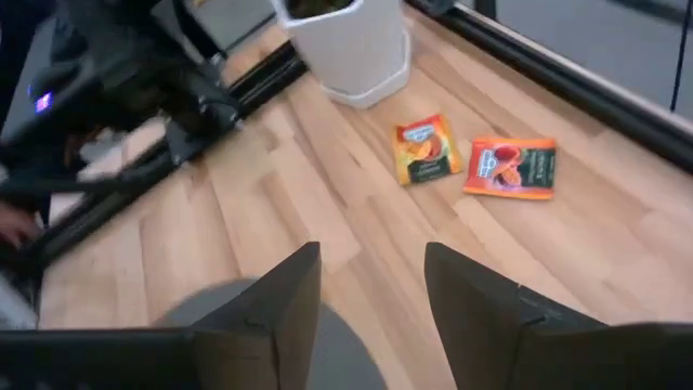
Toward the white pot near column 350, row 41: must the orange tea sachet near column 513, row 163 shift left or right in the frame?
left

Does the orange-yellow tea sachet near column 427, row 153 span more than 0.05 m in width? True or false?
true

Starting from the white pot near column 350, row 41, which way in the image do you go to reach the orange tea sachet near column 513, row 163: up or down?
down

In the camera's frame, what displacement brings the orange-yellow tea sachet near column 427, row 153 to where the orange tea sachet near column 513, row 163 is? Give left/right, up/down and forward/back.
0.072 m to the right, 0.015 m down and 0.046 m back

